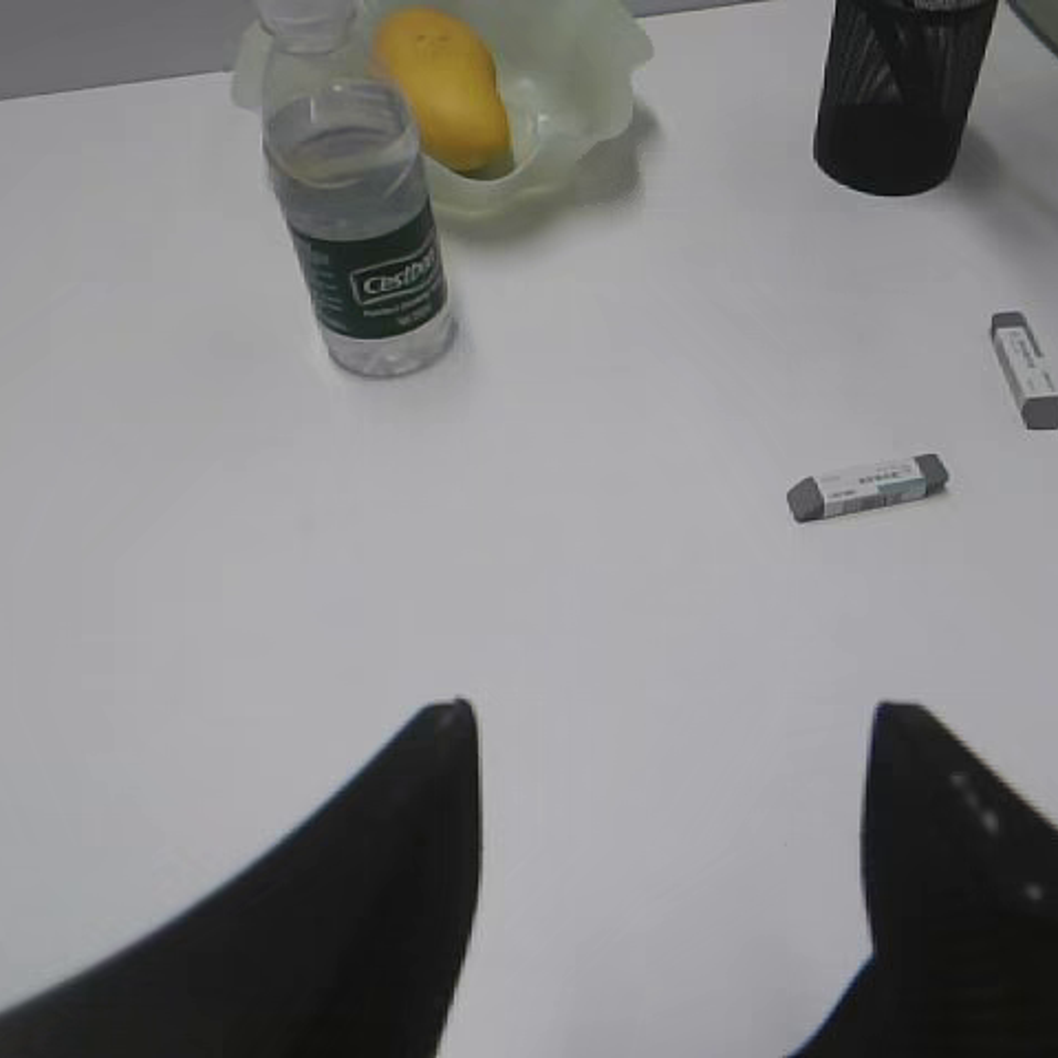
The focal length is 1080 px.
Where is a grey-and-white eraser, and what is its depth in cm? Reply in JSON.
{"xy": [893, 483], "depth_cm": 43.7}
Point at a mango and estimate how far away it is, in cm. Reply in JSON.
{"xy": [437, 60], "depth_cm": 55.8}
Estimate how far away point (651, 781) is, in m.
0.364
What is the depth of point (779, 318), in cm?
51.4
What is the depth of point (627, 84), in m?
0.564
